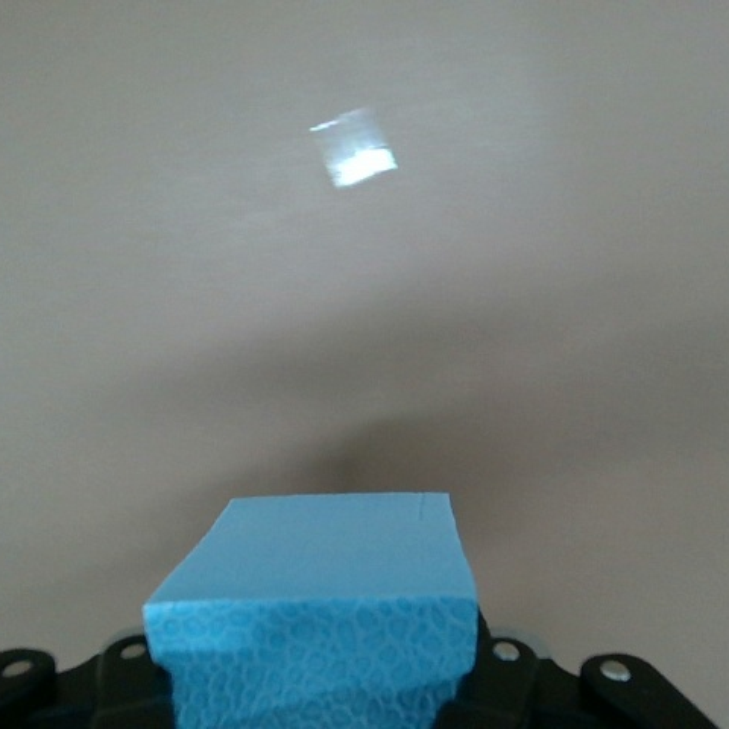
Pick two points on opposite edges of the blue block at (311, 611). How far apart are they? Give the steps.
Real span ≈ 6.0 cm
Edges: (145, 611), (476, 611)
Span in the image = 476 − 145 = 331 px
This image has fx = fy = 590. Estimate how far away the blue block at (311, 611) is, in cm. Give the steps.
Distance = focal length × real span ÷ span in the image = 590 × 6.0 ÷ 331 = 10.7 cm
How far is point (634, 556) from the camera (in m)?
0.31
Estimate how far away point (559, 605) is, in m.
0.31
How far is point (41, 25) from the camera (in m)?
0.24
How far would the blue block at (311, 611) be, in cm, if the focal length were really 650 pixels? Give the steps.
Distance = focal length × real span ÷ span in the image = 650 × 6.0 ÷ 331 = 11.8 cm
